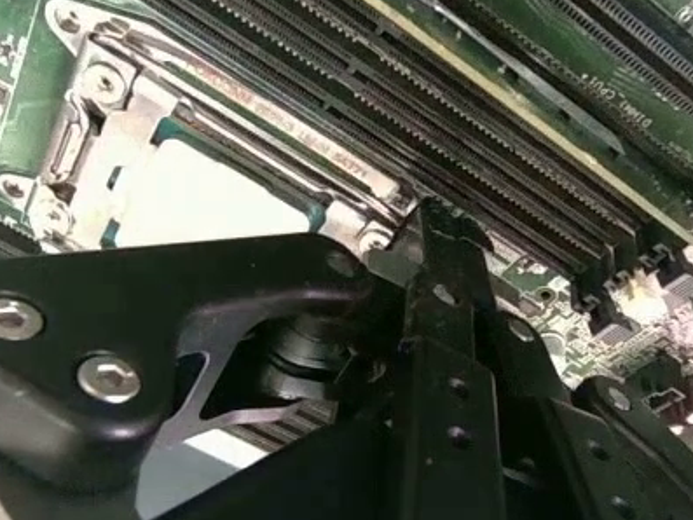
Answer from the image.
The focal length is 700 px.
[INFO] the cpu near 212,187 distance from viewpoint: 16.2 centimeters.
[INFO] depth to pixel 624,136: 14.0 centimeters.
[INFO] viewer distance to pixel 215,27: 14.1 centimeters.
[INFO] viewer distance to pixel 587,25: 11.9 centimeters.
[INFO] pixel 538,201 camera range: 15.2 centimeters.
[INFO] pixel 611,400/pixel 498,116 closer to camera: Pixel 611,400.
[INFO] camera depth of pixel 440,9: 12.9 centimeters.
